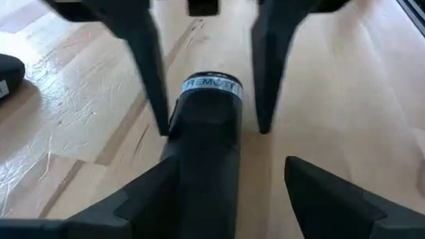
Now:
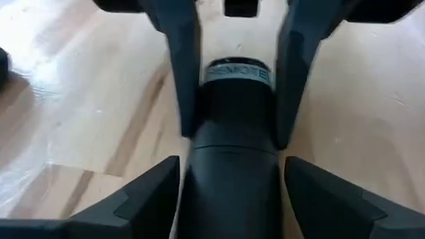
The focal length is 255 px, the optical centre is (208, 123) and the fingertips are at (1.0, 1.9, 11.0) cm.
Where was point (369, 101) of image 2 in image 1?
[326, 114]
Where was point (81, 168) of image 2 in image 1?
[75, 158]
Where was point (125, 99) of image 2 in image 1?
[118, 104]
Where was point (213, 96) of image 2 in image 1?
[190, 103]
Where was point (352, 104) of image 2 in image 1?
[311, 117]
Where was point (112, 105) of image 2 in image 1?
[107, 108]
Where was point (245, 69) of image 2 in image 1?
[219, 81]
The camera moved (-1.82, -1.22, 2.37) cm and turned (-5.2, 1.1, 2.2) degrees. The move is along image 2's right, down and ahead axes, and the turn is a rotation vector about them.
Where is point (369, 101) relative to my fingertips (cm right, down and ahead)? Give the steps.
Match in image 1: (326, 114)
Lens distortion: small
With the camera's turn undone = (326, 114) rotated by (5.2, -1.1, -2.2) degrees = (320, 86)
Shift in x = 320 - 369 = -49 px
Pixels from centre = 320 - 208 = 112 px
Depth = (focal length * move right - pixels from centre * move ahead) / shift = (255 * (-1.82) - 112 * 2.37) / (-49) = (-464.1 - 265.44) / (-49) = -729.54 / (-49) = 14.9 cm
Right of the camera = (x - centre x) * depth / focal length = (369 - 208) * 14.9 / 255 = 9.4 cm
Down from the camera = (y - centre y) * depth / focal length = (101 - 123) * 14.9 / 255 = -1.3 cm
Offset = (right, down, depth) - fingertips = (9.4, -1.3, 14.9) - (1.0, 1.9, 11.0) = (8.4, -3.2, 3.9) cm
Between the fingers? no
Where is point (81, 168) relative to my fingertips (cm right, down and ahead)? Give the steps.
Match in image 1: (75, 158)
Lens distortion: small
With the camera's turn undone = (75, 158) rotated by (5.2, -1.1, -2.2) degrees = (71, 140)
Shift in y = 140 - 168 = -28 px
Pixels from centre = 140 - 123 = 17 px
Depth = (focal length * move down - pixels from centre * move ahead) / shift = (255 * (-1.22) - 17 * 2.37) / (-28) = (-311.1 - 40.29) / (-28) = -351.39 / (-28) = 12.5 cm
Right of the camera = (x - centre x) * depth / focal length = (81 - 208) * 12.5 / 255 = -6.2 cm
Down from the camera = (y - centre y) * depth / focal length = (168 - 123) * 12.5 / 255 = 2.2 cm
Offset = (right, down, depth) - fingertips = (-6.2, 2.2, 12.5) - (1.0, 1.9, 11.0) = (-7.2, 0.3, 1.5) cm
Between the fingers? no
